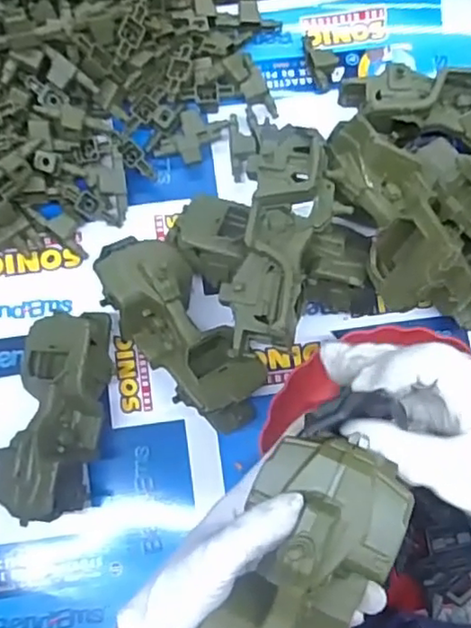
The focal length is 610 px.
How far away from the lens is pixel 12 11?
0.598 meters

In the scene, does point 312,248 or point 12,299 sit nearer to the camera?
point 312,248

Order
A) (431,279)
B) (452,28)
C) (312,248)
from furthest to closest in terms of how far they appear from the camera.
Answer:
(452,28) → (312,248) → (431,279)

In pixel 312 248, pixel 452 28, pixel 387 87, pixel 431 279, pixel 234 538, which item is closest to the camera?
pixel 234 538

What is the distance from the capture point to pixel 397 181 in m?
0.553

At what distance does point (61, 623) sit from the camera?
532 mm

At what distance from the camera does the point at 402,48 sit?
676 mm

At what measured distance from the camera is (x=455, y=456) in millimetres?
305

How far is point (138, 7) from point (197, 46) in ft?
0.202

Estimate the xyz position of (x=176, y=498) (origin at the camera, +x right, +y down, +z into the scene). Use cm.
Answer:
(-5.4, 17.3, 55.6)

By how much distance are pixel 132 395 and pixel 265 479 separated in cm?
30.3

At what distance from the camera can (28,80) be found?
24.47 inches

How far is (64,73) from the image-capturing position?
624mm

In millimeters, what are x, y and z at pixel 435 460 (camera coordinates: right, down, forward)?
(105, 77, 305)

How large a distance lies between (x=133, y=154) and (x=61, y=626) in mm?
450

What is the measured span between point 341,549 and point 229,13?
0.575m

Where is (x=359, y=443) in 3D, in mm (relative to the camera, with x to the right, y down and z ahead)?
(64, 67, 303)

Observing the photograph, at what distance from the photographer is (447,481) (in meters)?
0.304

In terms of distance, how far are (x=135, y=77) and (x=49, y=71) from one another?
7.7cm

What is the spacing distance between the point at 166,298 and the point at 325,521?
1.008 feet

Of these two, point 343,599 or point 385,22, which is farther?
point 385,22

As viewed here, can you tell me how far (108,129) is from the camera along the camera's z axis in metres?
0.637

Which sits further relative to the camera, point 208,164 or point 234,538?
point 208,164
